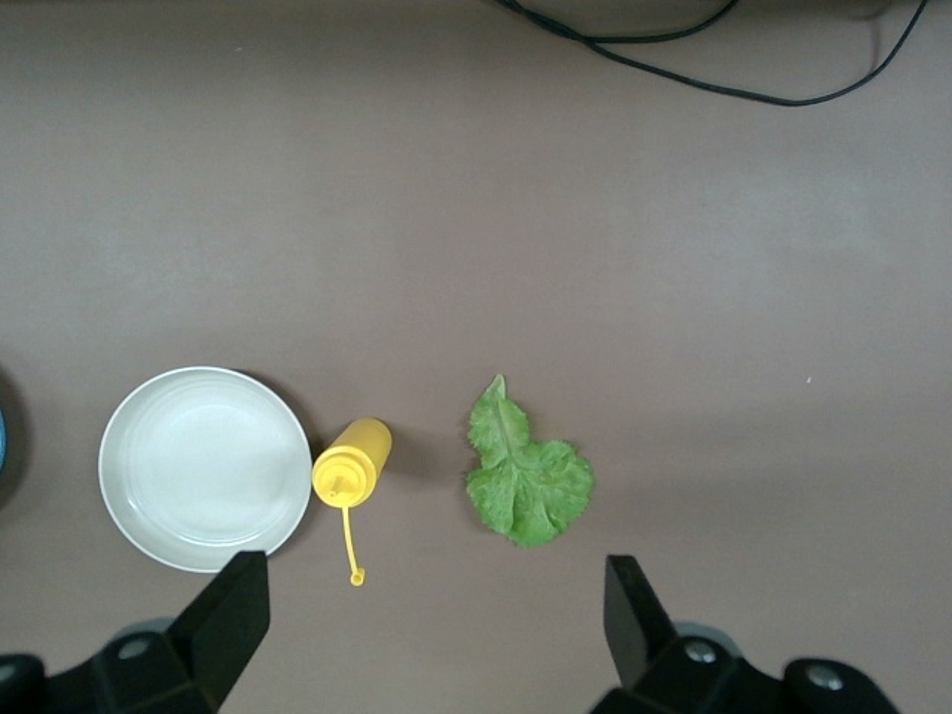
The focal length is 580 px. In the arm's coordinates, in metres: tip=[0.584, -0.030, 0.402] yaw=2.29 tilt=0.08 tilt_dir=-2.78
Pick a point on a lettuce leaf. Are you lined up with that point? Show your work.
Lettuce leaf: pixel (524, 476)
Going straight down, the gripper lands at: (453, 403)
Offset right in the picture ≈ 0.069 m
Offset up in the picture ≈ -0.071 m
Picture right, in the arm's axes = (cos(yaw), sin(yaw)) = (cos(2.29), sin(2.29)) = (-0.659, 0.752)
Picture up, in the arm's axes = (-sin(yaw), cos(yaw)) = (-0.752, -0.659)
Move = offset right × picture right + offset up × picture up = 0.069 × (-0.659, 0.752) + (-0.071) × (-0.752, -0.659) = (0.008, 0.099) m
Goal = tip + move = (0.584, -0.030) + (0.008, 0.099) = (0.592, 0.069) m
Length of the move = √(0.008² + 0.099²) = 0.099 m
Lined up (within 0.02 m)? 0.099 ≥ 0.02, so no
